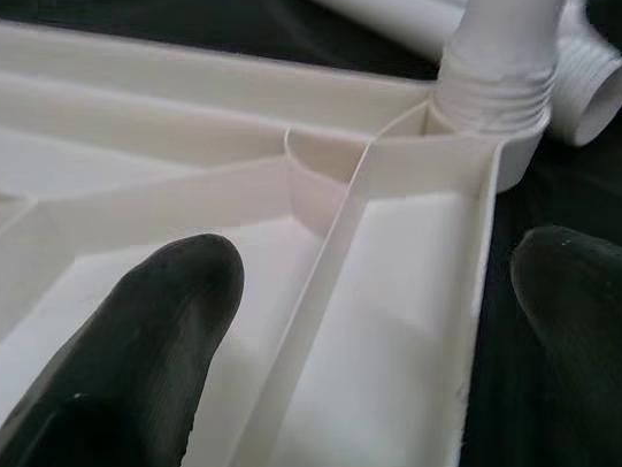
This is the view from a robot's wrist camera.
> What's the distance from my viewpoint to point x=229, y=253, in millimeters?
95
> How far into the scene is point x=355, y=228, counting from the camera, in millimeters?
176
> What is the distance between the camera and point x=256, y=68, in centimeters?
21.4
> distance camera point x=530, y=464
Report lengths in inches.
4.5
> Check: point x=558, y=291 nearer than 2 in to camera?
No
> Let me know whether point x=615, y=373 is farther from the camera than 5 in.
No
